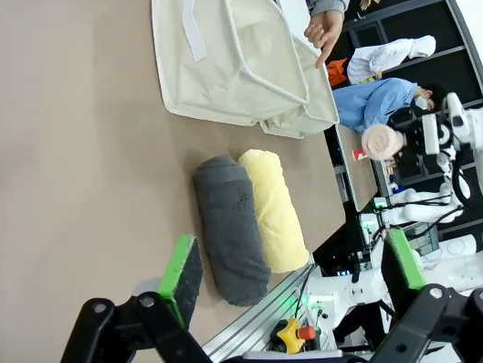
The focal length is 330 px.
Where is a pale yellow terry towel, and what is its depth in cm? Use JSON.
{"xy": [286, 253], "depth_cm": 54.8}
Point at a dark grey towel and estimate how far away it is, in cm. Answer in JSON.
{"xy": [231, 237], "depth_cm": 42.5}
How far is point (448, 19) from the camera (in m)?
3.739
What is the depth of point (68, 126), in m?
0.287
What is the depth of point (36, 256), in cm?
21.8
